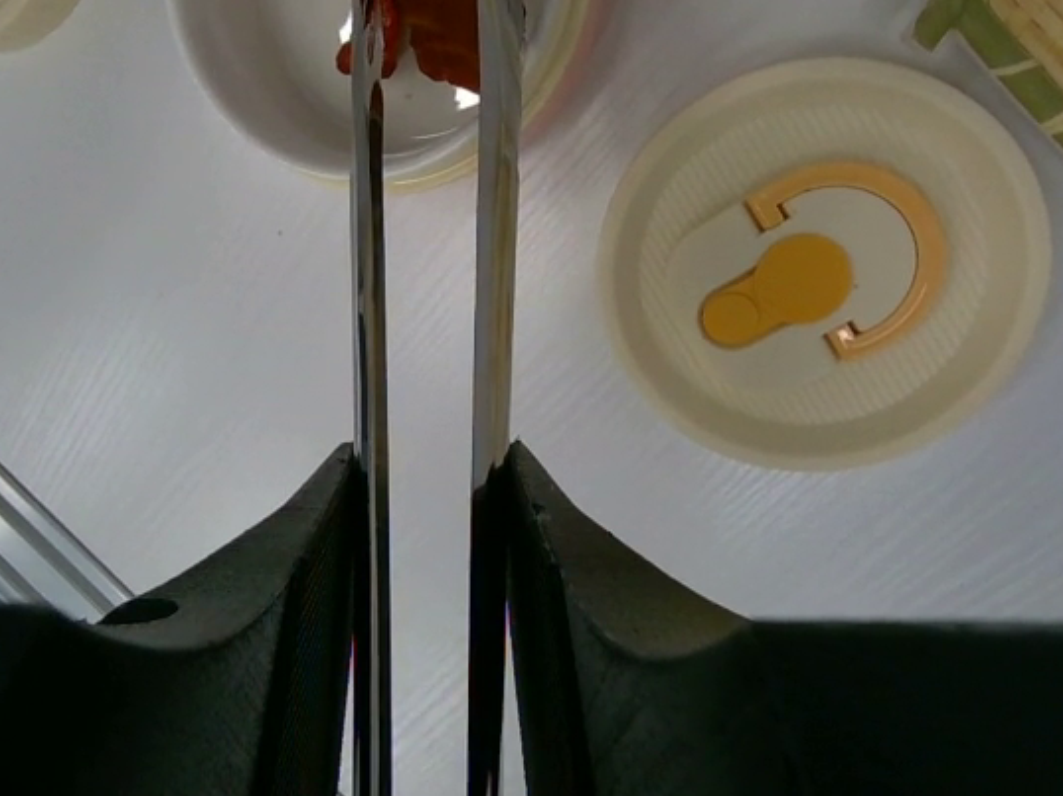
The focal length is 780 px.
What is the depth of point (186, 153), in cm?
28.2
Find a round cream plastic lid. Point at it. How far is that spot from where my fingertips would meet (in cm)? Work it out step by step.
Where the fingertips would meet: at (432, 451), depth ≈ 14.9 cm
Round cream plastic lid: at (822, 261), depth ≈ 20.9 cm
Forward = object depth - fingertip depth = 20.9 - 14.9 = 6.0 cm
Right of the fingertips ≈ 10.4 cm
Down from the fingertips ≈ -4.3 cm
Straight-line distance = √(forward² + right² + down²) = √(6.0² + 10.4² + (-4.3)²) = 12.8 cm
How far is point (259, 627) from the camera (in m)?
0.063
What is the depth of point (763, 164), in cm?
21.1
